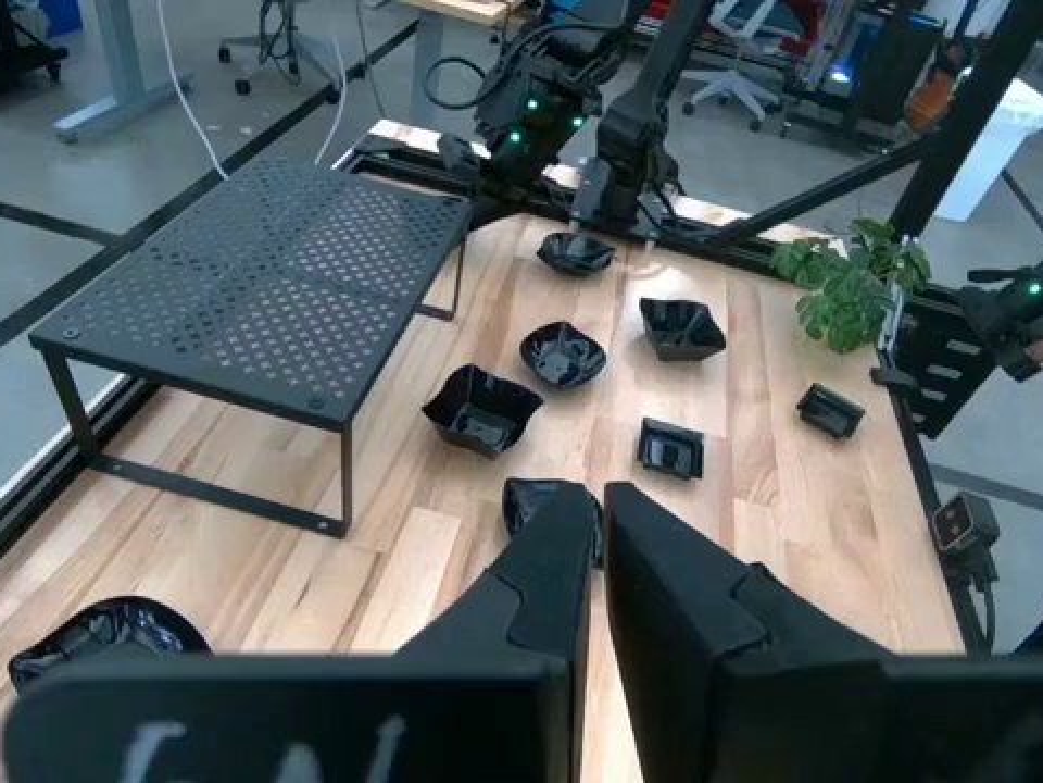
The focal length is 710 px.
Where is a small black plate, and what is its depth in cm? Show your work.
Position in the image: (483, 405)
Endpoints: (441, 392), (522, 432)
Size in pixels = sqrt((522 - 441)^2 + (432 - 392)^2) = 90 px
True size: about 8.1 cm
Depth = focal length * true size / size in pixels = 710 * 8.1 / 90 = 63.9 cm
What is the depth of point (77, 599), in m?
0.46
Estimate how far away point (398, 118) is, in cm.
292.7
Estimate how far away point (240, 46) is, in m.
3.23
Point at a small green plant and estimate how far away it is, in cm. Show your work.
Position in the image: (846, 305)
Endpoints: (797, 305), (926, 258)
Size in pixels = sqrt((926 - 797)^2 + (305 - 258)^2) = 137 px
True size: about 16.4 cm
Depth = focal length * true size / size in pixels = 710 * 16.4 / 137 = 85.0 cm
